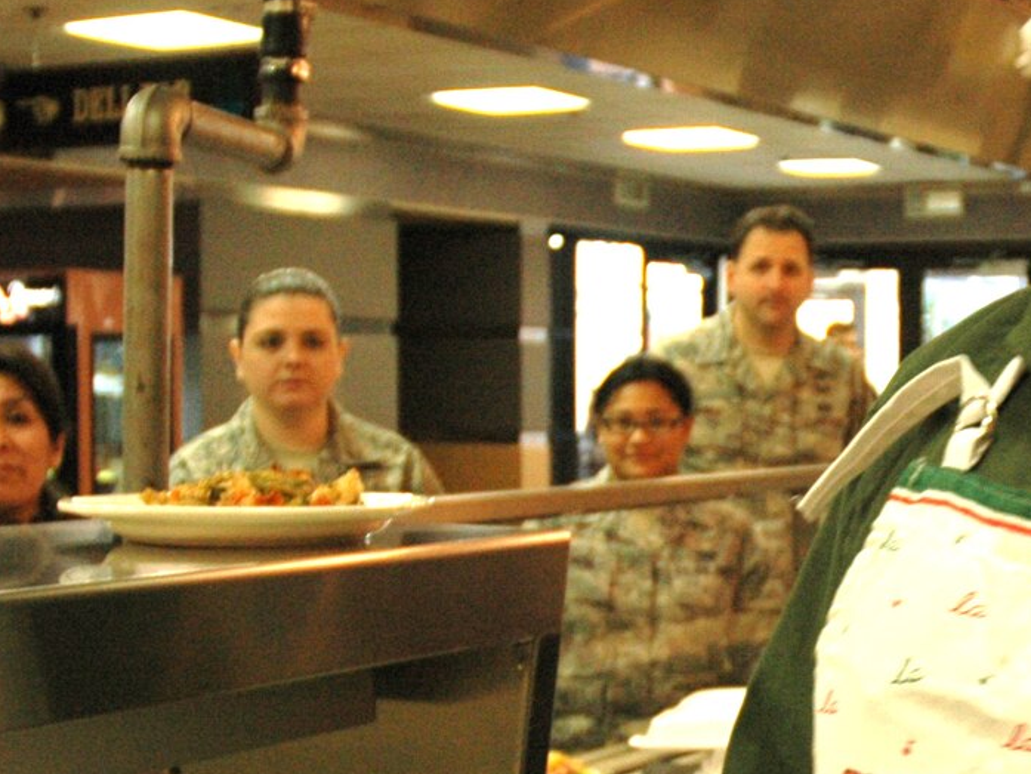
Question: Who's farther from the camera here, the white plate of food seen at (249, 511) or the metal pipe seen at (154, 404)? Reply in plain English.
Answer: That's the metal pipe.

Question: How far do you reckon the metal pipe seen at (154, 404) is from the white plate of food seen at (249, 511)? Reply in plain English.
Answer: Looks like 34cm.

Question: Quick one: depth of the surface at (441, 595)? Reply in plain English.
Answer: Roughly 173cm from the viewpoint.

